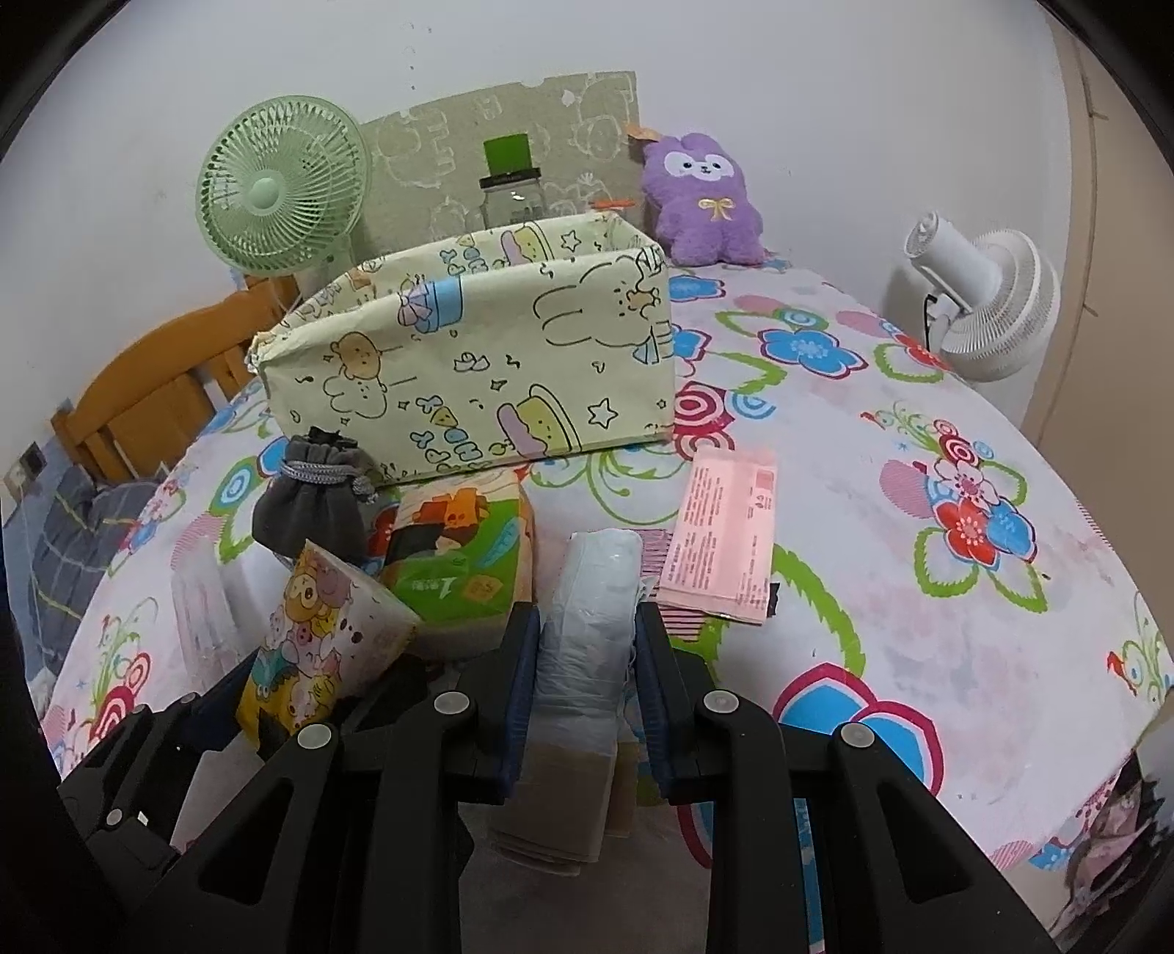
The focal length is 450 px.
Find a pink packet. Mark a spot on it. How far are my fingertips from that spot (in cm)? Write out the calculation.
Where the fingertips would meet: pixel (587, 627), depth ≈ 12.9 cm
Pink packet: pixel (715, 571), depth ≈ 15.4 cm
Ahead = object depth - fingertip depth = 15.4 - 12.9 = 2.5 cm
Right of the fingertips ≈ 4.6 cm
Down from the fingertips ≈ -1.2 cm
Total distance = √(ahead² + right² + down²) = √(2.5² + 4.6² + (-1.2)²) = 5.4 cm
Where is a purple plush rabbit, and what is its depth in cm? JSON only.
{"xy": [706, 223], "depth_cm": 44.1}
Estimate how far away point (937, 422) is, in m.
0.210
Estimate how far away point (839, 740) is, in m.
0.060
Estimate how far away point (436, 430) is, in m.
0.203
